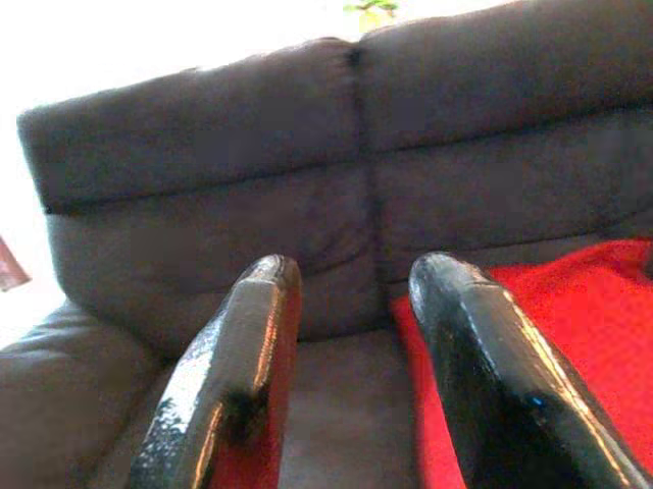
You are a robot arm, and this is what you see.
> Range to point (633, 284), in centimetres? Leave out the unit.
54.4
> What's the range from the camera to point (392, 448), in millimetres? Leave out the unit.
495
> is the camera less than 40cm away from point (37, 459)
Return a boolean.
False
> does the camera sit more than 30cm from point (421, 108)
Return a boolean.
True
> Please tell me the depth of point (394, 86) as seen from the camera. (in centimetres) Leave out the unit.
63.1
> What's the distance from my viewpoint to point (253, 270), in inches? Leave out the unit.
3.4
